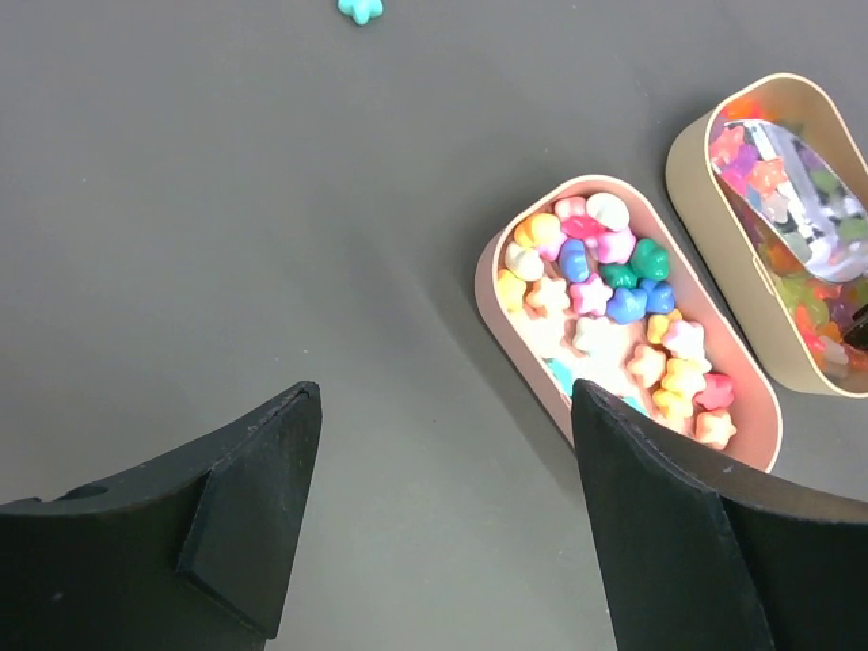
| the shiny metal scoop L-R distance from jaws (inches; positive means right) | 8.8 |
| the pink tray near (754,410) lateral side vs the fingertips | right |
| the shiny metal scoop ahead of fingertips along the gripper's axis (inches) | 7.1 |
